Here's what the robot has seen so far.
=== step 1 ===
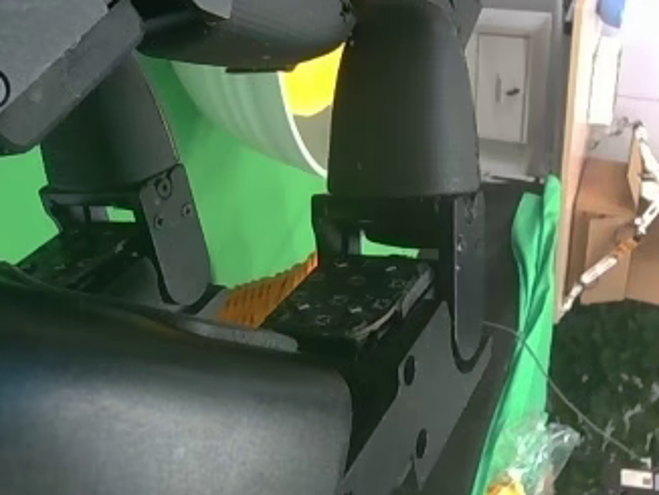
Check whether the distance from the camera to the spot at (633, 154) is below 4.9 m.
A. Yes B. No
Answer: A. Yes
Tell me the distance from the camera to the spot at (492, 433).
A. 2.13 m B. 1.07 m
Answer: B. 1.07 m
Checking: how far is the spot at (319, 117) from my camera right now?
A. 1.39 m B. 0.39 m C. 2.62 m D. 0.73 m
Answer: B. 0.39 m
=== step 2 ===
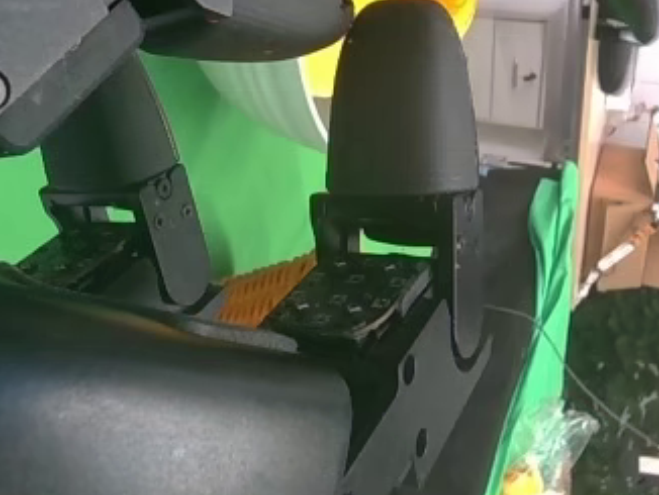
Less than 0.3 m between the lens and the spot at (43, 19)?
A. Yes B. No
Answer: A. Yes
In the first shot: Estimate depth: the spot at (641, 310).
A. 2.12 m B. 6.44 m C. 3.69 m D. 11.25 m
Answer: C. 3.69 m
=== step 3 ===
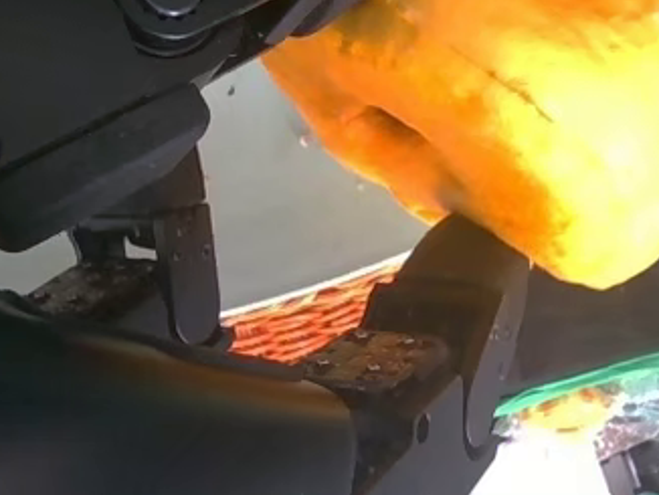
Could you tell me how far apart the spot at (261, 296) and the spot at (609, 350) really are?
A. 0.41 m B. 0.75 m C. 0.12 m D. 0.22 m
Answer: B. 0.75 m
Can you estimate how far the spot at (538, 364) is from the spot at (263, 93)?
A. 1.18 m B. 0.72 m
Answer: B. 0.72 m
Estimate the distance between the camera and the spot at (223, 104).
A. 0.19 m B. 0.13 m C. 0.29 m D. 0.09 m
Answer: A. 0.19 m
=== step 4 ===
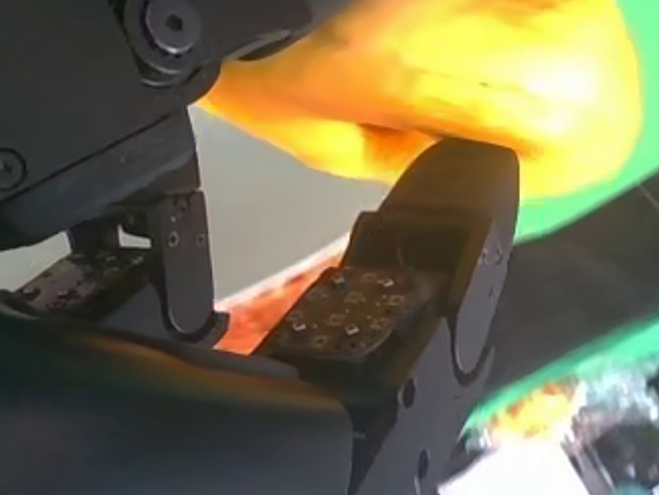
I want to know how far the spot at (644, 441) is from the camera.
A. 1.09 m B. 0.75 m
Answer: A. 1.09 m
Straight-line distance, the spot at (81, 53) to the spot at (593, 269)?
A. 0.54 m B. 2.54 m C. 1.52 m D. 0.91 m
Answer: D. 0.91 m
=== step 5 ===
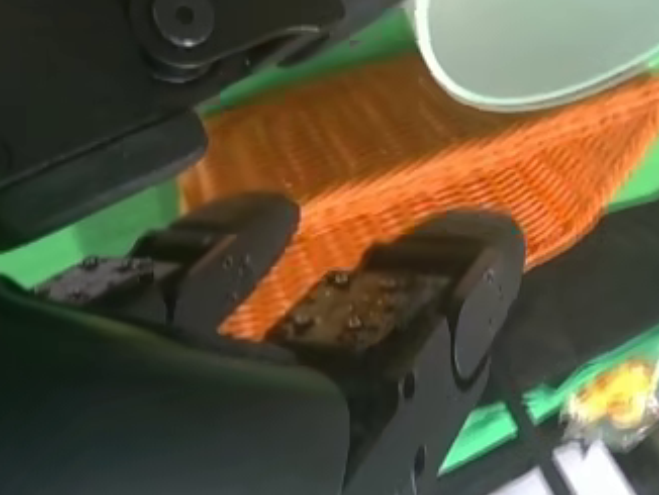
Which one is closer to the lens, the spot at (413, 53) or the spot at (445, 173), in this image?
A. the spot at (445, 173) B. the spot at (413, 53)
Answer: A. the spot at (445, 173)
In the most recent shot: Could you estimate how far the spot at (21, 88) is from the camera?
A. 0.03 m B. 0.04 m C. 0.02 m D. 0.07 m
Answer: D. 0.07 m
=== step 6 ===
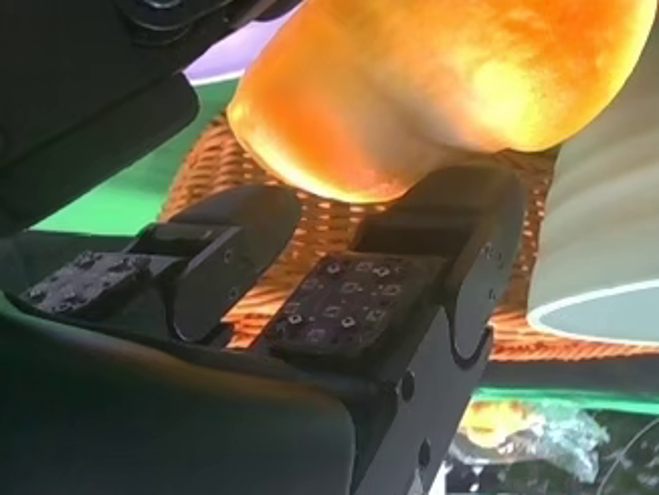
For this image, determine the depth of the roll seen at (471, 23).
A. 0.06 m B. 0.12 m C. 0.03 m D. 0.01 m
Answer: B. 0.12 m
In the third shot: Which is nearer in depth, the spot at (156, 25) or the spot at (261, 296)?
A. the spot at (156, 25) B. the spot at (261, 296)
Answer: A. the spot at (156, 25)
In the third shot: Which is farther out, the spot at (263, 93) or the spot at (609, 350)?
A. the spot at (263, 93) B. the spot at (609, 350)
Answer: B. the spot at (609, 350)
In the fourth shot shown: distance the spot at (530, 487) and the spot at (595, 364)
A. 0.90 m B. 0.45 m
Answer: A. 0.90 m
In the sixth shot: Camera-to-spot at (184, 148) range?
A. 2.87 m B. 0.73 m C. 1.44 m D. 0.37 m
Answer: D. 0.37 m
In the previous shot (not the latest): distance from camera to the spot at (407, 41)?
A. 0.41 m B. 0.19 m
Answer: A. 0.41 m
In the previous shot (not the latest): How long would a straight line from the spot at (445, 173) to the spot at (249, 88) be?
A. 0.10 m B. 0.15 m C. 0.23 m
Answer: A. 0.10 m
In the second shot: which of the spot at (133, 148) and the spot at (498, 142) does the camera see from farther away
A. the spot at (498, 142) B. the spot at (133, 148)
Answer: A. the spot at (498, 142)
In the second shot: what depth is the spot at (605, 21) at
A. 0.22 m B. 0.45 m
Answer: B. 0.45 m
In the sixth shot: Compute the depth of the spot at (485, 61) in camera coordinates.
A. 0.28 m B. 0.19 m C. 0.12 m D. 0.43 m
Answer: C. 0.12 m
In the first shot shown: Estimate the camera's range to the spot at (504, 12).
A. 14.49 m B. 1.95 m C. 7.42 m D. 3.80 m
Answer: B. 1.95 m
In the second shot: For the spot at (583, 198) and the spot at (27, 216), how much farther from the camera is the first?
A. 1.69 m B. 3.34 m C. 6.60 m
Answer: A. 1.69 m
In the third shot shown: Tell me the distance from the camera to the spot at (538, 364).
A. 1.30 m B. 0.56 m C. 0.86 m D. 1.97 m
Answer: C. 0.86 m
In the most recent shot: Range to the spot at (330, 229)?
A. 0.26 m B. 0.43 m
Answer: A. 0.26 m
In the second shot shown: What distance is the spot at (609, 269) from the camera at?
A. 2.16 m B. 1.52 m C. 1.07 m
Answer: A. 2.16 m
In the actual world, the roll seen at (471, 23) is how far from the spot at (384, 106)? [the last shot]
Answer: 0.02 m
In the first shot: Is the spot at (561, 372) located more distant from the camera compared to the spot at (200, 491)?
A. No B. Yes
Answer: B. Yes
